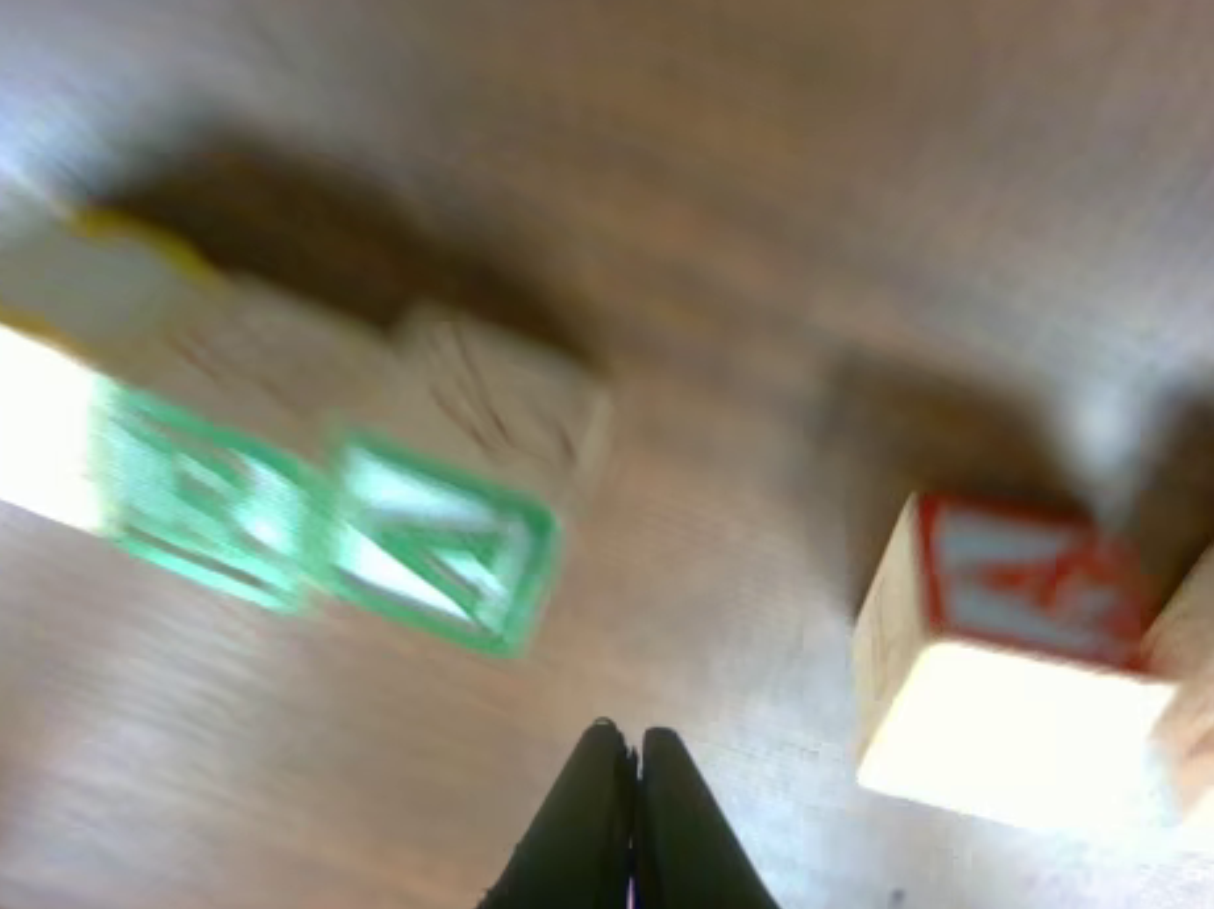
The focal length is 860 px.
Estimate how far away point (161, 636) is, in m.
0.18
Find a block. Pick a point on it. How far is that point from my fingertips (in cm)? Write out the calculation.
Where the fingertips would meet: at (625, 769), depth ≈ 9.5 cm
Block: at (1012, 704), depth ≈ 10.6 cm
Ahead = object depth − fingertip depth = 10.6 − 9.5 = 1.1 cm
Right of the fingertips ≈ 4.8 cm
Down from the fingertips ≈ -0.4 cm
Total distance = √(ahead² + right² + down²) = √(1.1² + 4.8² + (-0.4)²) = 4.9 cm
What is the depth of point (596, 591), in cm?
15.0
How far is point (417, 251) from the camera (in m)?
0.12
